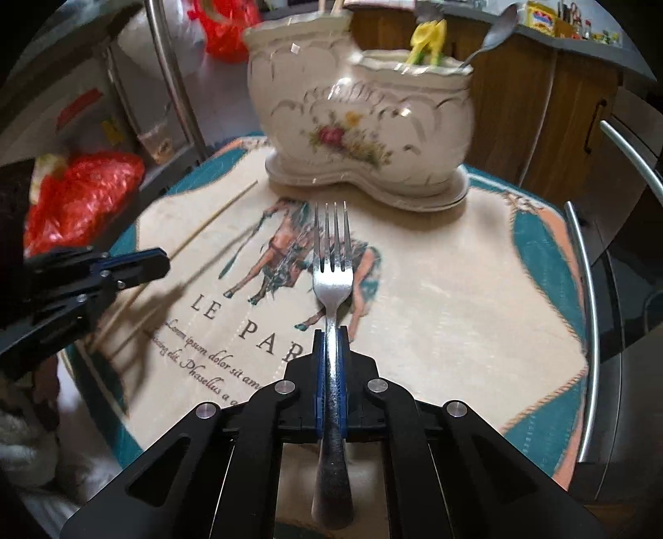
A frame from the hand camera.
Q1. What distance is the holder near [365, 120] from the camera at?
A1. Its depth is about 0.139 meters.

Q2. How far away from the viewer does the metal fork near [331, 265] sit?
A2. About 0.158 meters from the camera.

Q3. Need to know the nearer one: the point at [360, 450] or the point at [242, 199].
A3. The point at [360, 450].

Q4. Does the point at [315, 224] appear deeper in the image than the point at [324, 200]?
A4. No.

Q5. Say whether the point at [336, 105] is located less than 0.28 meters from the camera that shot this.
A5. Yes.

